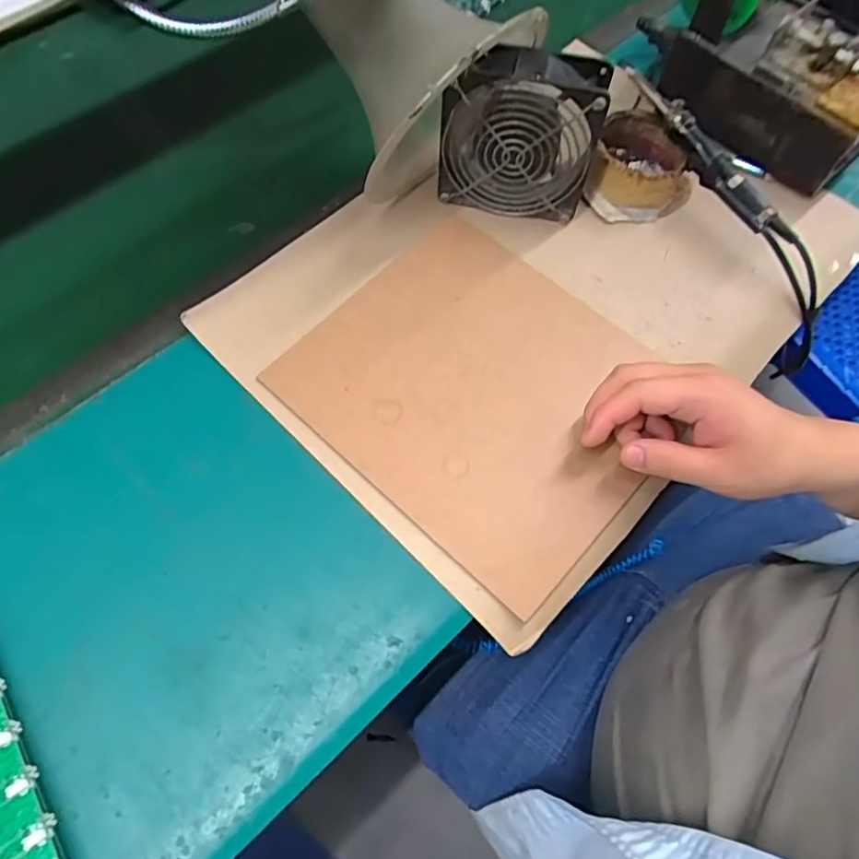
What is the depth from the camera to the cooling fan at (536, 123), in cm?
47.2
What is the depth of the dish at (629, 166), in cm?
51.6
